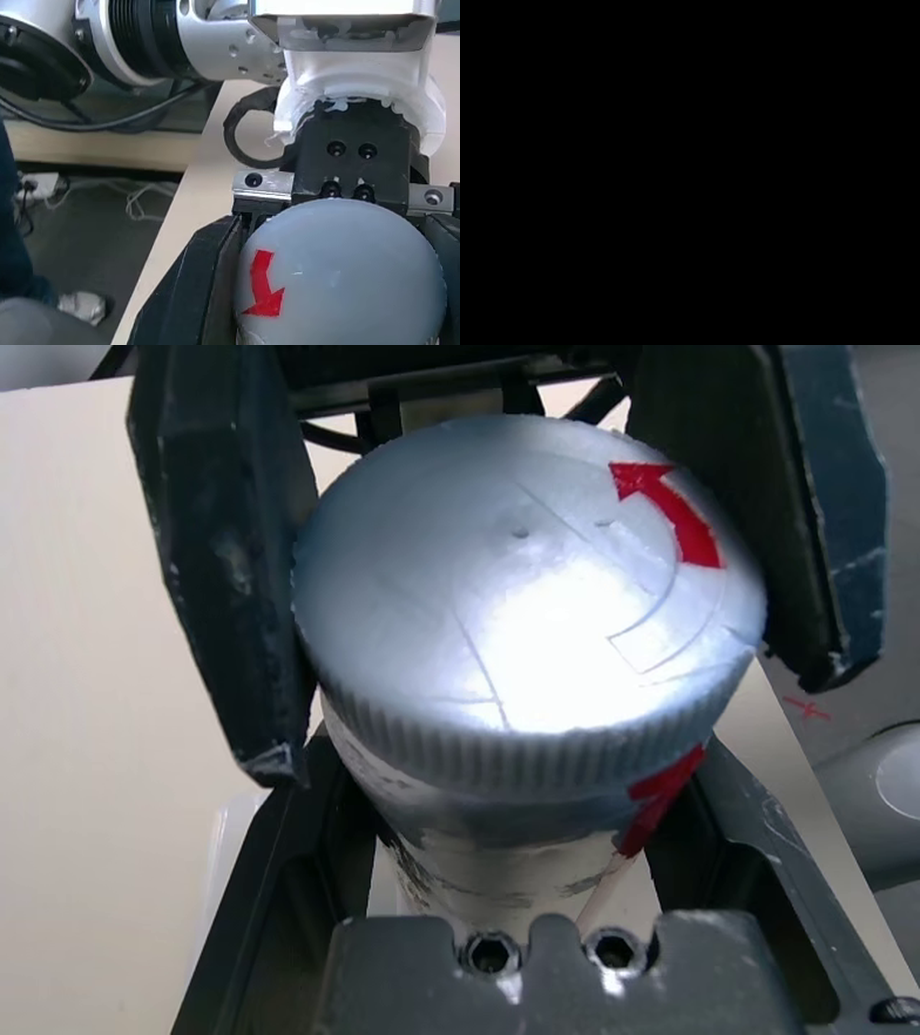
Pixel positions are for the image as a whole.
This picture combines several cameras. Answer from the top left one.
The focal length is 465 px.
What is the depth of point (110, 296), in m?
1.20
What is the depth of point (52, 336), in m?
0.51
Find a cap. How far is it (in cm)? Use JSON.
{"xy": [333, 297], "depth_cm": 9.9}
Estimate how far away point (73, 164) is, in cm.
143.1
